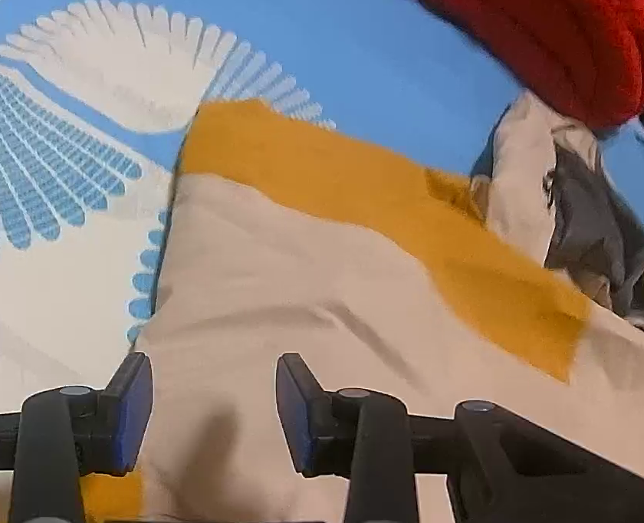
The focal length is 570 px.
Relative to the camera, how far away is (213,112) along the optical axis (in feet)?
1.111

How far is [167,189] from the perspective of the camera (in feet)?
0.996

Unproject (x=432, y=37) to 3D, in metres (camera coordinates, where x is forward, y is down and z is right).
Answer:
(0.580, -0.239, 0.127)

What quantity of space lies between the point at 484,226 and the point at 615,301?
0.508 ft

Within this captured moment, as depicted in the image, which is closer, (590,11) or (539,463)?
(539,463)

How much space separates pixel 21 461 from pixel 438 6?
2.159 feet

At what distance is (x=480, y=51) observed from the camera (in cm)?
62.8

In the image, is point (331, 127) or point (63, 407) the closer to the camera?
point (63, 407)

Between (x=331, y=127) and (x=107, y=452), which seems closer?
(x=107, y=452)

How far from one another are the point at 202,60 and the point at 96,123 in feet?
0.354

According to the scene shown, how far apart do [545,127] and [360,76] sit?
19.5 cm

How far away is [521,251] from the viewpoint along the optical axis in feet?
1.232

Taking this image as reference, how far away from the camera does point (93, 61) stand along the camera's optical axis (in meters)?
0.322

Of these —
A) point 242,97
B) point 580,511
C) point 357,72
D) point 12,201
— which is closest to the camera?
point 580,511

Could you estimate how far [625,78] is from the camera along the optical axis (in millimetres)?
588

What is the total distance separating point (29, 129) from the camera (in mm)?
275

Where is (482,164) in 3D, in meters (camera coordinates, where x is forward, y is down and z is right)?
(0.491, -0.084, 0.146)

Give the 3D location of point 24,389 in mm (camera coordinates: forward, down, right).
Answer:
(211, 56, -122)

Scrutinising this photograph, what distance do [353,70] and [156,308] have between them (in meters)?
0.299

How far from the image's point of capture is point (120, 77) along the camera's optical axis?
327 millimetres

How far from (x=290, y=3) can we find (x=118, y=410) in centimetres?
45.9

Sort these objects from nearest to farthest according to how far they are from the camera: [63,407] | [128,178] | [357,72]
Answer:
[63,407]
[128,178]
[357,72]

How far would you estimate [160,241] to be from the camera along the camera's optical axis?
0.285 meters
